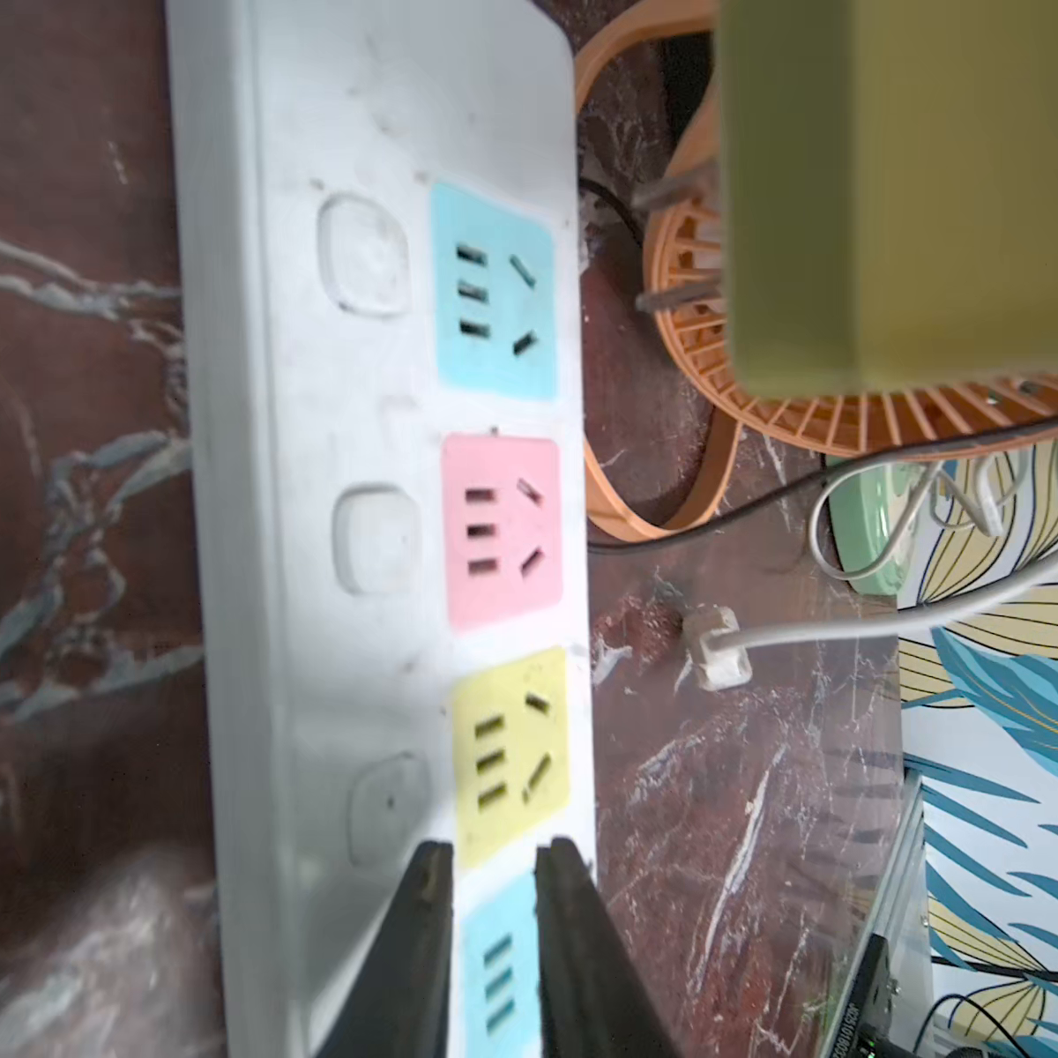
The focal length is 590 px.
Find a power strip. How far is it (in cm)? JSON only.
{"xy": [380, 514], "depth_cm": 9.6}
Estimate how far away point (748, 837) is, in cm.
28.8
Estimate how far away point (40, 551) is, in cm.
8.9
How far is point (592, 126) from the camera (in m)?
0.191
